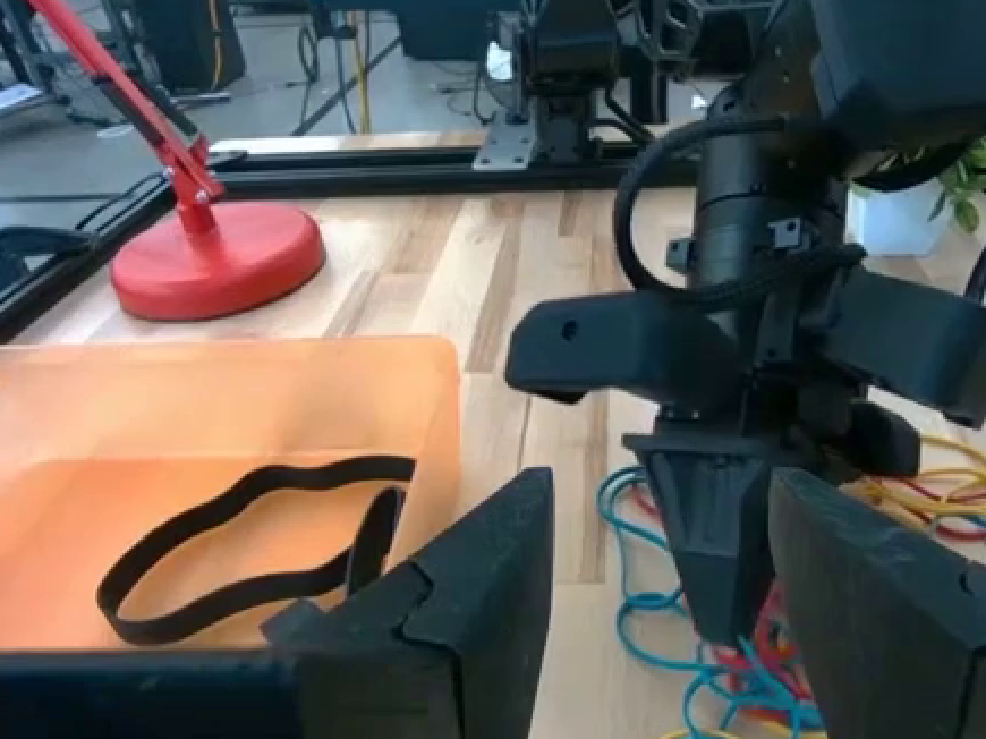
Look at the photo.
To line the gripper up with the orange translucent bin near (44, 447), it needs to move 297mm left.
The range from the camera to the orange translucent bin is 375mm.
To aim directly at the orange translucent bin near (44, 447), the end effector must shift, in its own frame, down.
